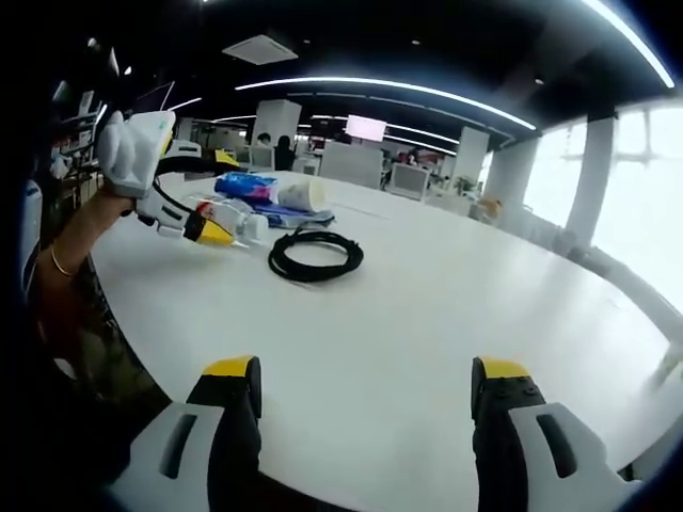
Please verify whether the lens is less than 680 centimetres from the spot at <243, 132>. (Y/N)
Y
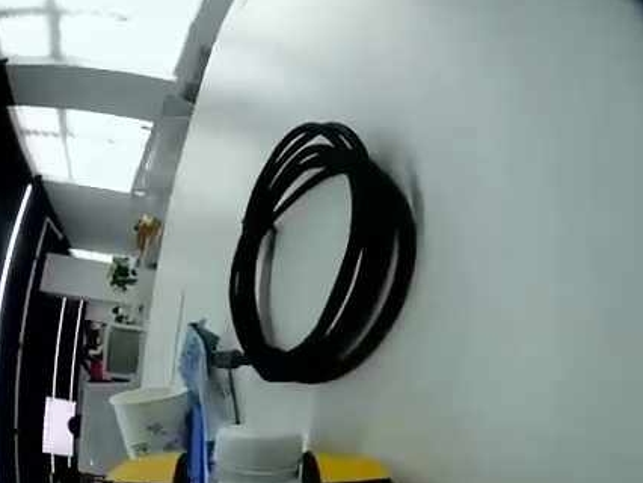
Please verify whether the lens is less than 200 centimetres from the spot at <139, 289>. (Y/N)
N
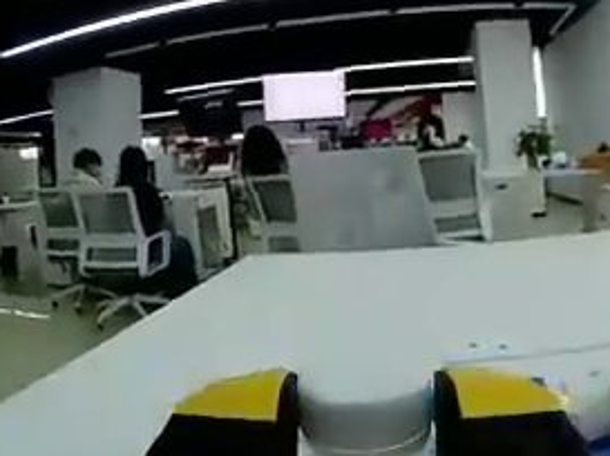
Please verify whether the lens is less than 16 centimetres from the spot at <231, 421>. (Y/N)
Y
